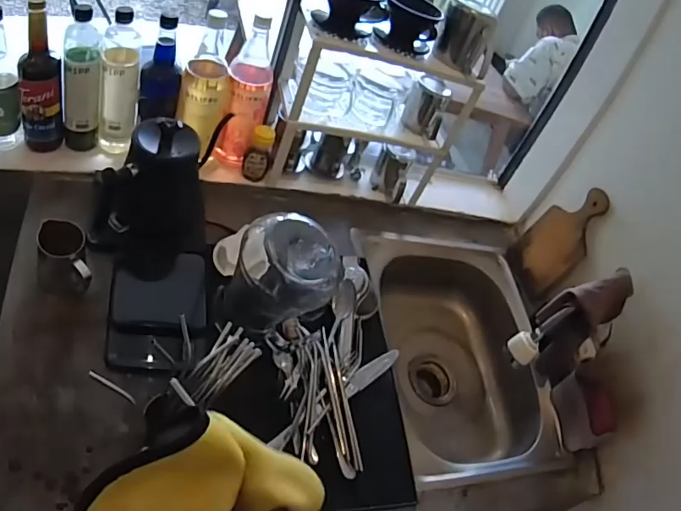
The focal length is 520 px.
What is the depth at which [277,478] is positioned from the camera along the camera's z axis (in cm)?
33.6

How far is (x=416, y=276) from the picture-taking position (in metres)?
1.086

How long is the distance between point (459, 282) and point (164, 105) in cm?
69.6

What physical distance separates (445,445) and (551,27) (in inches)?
67.67

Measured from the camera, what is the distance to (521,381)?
100.0 centimetres

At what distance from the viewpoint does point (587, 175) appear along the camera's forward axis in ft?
3.133

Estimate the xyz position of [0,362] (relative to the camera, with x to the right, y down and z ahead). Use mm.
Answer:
(-440, 141, 566)

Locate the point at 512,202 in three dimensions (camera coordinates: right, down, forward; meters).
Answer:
(0.409, -0.124, 1.171)

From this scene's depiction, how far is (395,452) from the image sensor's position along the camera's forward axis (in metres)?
0.720

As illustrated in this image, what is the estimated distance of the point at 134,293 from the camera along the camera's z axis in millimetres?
776

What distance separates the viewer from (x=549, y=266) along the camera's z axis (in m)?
1.000

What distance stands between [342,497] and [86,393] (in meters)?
0.374

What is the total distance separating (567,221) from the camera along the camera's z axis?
0.976 meters

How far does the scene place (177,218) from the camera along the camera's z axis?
0.773 m

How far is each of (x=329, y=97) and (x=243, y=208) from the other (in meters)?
0.245

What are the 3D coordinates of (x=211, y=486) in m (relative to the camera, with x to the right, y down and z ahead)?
(-0.078, 0.151, 0.306)
